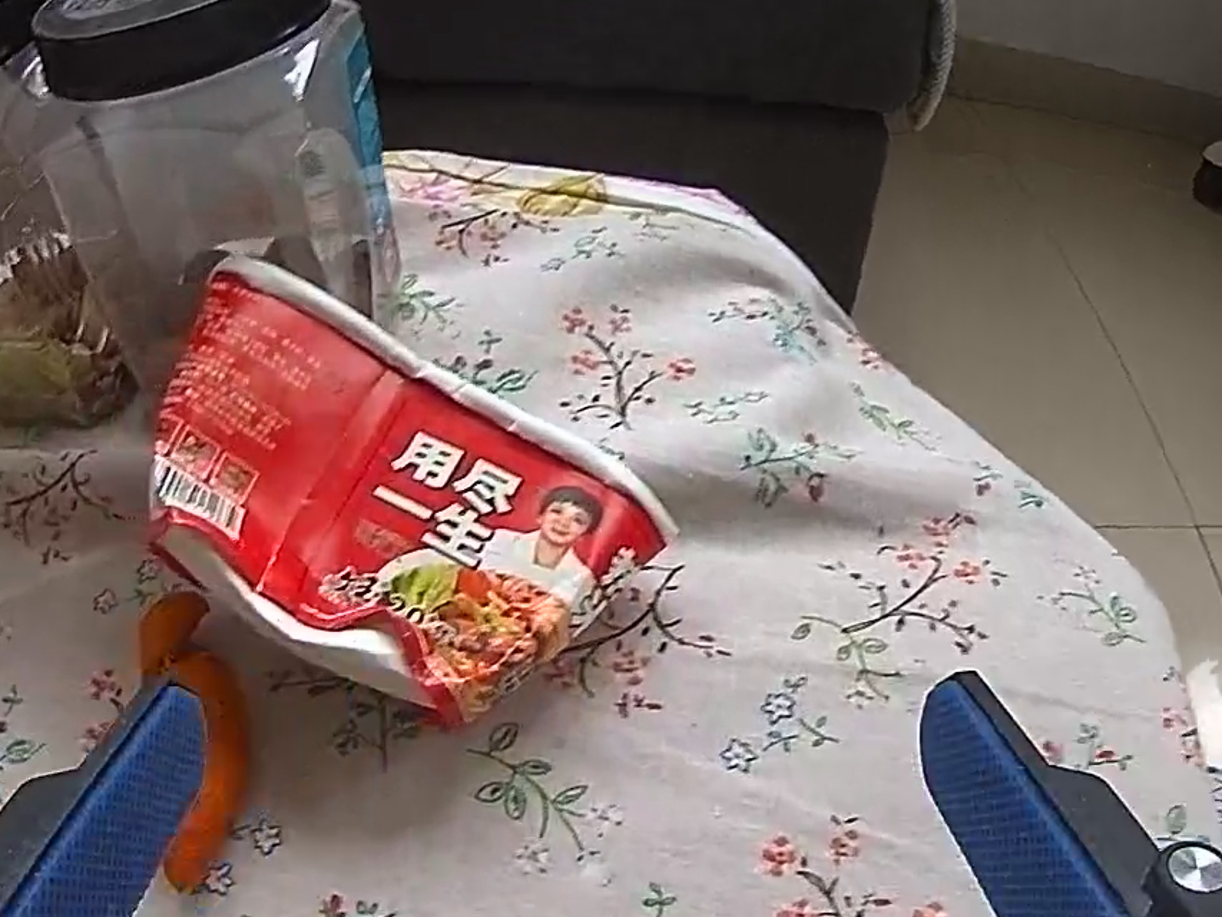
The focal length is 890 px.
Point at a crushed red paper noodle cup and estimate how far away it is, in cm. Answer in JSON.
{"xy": [348, 497], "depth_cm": 22.6}
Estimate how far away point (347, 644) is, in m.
0.195
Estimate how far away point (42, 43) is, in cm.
19.9
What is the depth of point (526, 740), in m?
0.228
